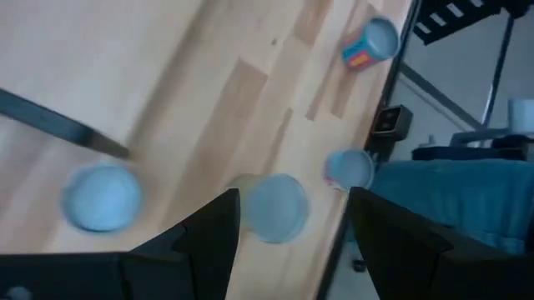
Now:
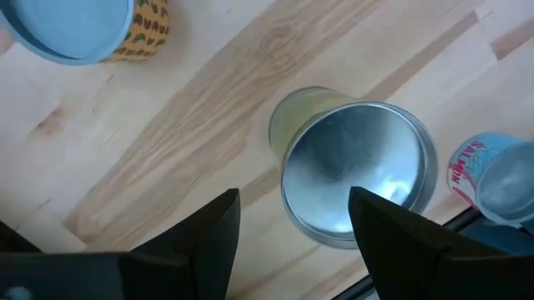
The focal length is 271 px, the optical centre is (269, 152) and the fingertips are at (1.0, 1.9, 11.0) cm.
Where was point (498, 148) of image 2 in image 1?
[337, 160]
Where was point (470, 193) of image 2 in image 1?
[339, 187]
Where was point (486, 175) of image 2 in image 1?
[339, 174]
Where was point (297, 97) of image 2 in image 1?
[237, 184]
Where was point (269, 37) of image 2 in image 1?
[202, 163]
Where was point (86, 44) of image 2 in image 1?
[114, 217]
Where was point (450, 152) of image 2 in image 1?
[321, 171]
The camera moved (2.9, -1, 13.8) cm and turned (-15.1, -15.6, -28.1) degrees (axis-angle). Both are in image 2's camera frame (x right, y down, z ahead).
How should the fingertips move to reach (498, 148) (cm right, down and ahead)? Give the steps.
In image 1: (337, 160)
Lens distortion: small
Without the rotation = (337, 160) rotated by (15.1, 15.6, 28.1) degrees = (426, 142)
Disparity in x = 426 - 498 = -72 px
Pixels from centre = 426 - 269 = 157 px
Depth = (focal length * move right - pixels from centre * move ahead) / disparity = (271 * 2.9 - 157 * 13.8) / (-72) = (785.9 - 2166.6) / (-72) = -1380.7 / (-72) = 19.2 cm
Right of the camera: about 16.4 cm
Down from the camera: about -0.3 cm
From the fingertips = (right, down, depth) - fingertips = (16.4, -0.3, 19.2) - (1.0, 1.9, 11.0) = (15.4, -2.2, 8.2) cm
Between the fingers? no
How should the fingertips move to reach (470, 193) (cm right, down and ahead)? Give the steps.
In image 1: (339, 187)
Lens distortion: small
Without the rotation = (339, 187) rotated by (15.1, 15.6, 28.1) degrees = (411, 168)
Disparity in x = 411 - 470 = -59 px
Pixels from centre = 411 - 269 = 142 px
Depth = (focal length * move right - pixels from centre * move ahead) / disparity = (271 * 2.9 - 142 * 13.8) / (-59) = (785.9 - 1959.6) / (-59) = -1173.7 / (-59) = 19.9 cm
Right of the camera = (x - centre x) * depth / focal length = (470 - 269) * 19.9 / 271 = 14.8 cm
Down from the camera = (y - centre y) * depth / focal length = (193 - 152) * 19.9 / 271 = 3.0 cm
From the fingertips = (right, down, depth) - fingertips = (14.8, 3.0, 19.9) - (1.0, 1.9, 11.0) = (13.8, 1.1, 8.9) cm
Between the fingers? no
